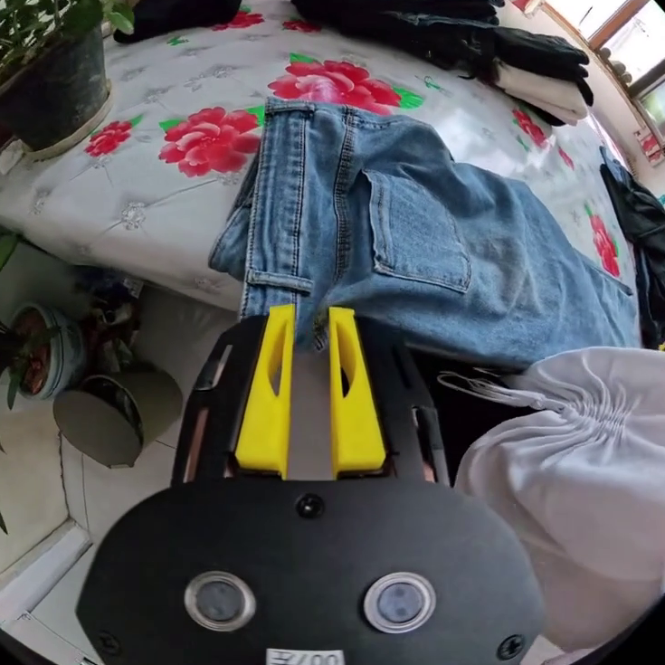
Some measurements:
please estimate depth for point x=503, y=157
around 31.9 cm

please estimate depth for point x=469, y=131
around 30.3 cm

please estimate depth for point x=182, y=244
around 20.6 cm

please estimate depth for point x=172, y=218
around 20.0 cm

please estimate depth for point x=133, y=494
around 78.5 cm

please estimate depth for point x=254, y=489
around 5.1 cm

